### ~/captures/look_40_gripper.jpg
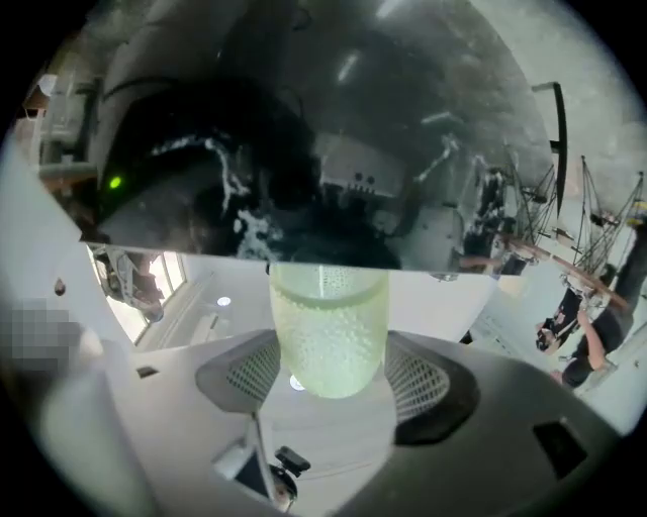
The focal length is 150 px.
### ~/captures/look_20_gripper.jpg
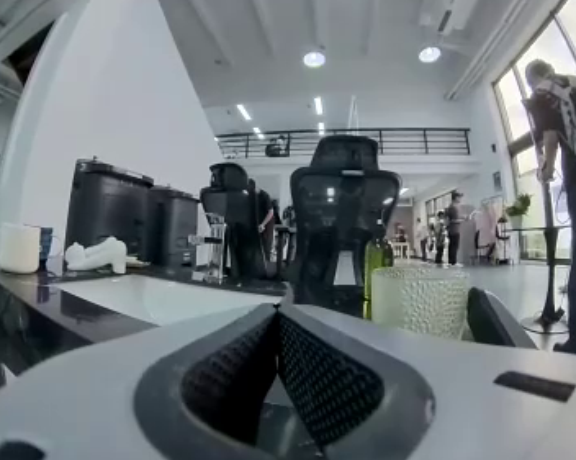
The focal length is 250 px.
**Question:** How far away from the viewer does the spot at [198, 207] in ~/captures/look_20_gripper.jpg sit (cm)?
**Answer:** Roughly 251.5 centimetres

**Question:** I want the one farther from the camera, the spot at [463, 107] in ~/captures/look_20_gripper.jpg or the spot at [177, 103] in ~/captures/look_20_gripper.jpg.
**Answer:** The spot at [463, 107] in ~/captures/look_20_gripper.jpg

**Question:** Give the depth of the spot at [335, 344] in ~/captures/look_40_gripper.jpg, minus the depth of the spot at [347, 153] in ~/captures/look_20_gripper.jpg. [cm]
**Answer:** -96.4 centimetres

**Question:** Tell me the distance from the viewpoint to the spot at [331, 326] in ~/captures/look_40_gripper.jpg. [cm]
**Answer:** Roughly 7.7 centimetres

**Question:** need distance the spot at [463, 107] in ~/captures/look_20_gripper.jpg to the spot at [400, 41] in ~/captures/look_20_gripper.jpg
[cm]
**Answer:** Roughly 266.1 centimetres

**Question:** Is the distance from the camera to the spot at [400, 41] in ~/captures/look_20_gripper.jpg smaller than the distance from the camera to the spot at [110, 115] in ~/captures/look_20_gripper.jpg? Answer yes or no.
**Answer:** No

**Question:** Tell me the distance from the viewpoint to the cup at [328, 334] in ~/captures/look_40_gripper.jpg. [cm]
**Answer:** Roughly 7.8 centimetres

